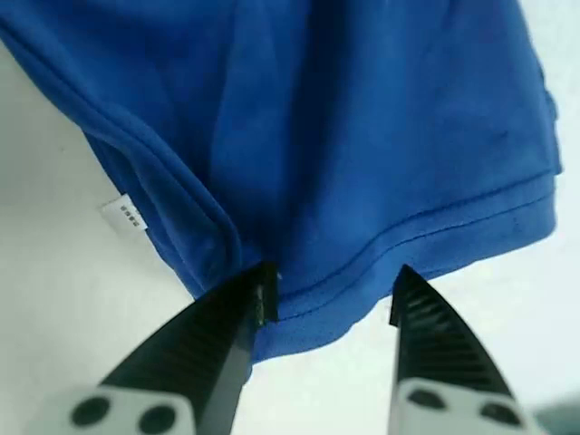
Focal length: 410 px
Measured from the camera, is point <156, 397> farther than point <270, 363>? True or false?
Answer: False.
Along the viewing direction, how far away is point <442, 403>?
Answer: 0.074 meters.
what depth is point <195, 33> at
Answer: 0.128 meters.
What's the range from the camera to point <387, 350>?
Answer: 0.180 meters.
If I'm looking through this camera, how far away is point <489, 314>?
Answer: 0.174 meters.
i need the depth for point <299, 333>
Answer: 0.156 meters.
